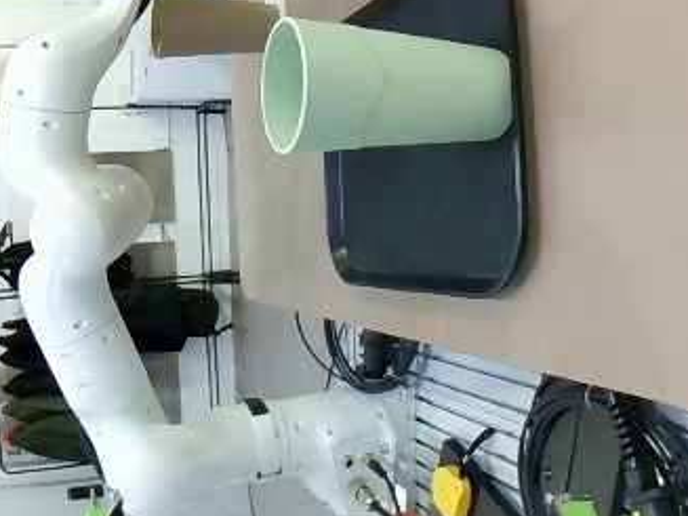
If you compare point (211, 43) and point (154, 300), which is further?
point (154, 300)

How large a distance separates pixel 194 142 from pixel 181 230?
51.9cm

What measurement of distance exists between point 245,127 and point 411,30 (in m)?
0.523

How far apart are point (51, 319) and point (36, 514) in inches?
144.51

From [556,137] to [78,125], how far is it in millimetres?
517

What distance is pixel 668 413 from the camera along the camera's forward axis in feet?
1.871

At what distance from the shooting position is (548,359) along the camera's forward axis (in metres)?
0.493

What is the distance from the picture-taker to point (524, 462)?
2.343ft

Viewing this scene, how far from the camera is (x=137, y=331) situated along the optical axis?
3.850 m

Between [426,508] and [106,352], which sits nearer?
[106,352]

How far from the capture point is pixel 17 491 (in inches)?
151.97

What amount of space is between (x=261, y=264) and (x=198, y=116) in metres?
3.433

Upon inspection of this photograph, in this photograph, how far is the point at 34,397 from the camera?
3.636 metres

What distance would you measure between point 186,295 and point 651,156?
3.835m

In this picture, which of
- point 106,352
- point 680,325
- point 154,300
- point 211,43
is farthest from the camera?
point 154,300

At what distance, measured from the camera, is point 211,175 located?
4.365 meters

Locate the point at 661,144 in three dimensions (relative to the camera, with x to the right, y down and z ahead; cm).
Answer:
(17.3, -6.4, 39.0)

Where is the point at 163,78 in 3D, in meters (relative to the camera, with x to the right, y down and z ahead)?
(-1.033, -1.039, 4.228)

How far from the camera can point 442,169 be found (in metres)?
0.607

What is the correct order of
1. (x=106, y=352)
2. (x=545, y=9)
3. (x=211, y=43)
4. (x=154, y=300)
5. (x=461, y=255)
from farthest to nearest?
(x=154, y=300) > (x=211, y=43) > (x=106, y=352) > (x=461, y=255) > (x=545, y=9)

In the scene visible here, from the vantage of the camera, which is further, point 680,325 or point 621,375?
point 621,375

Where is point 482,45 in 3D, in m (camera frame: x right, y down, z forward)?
(0.102, -0.156, 0.539)

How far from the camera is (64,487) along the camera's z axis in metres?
3.953
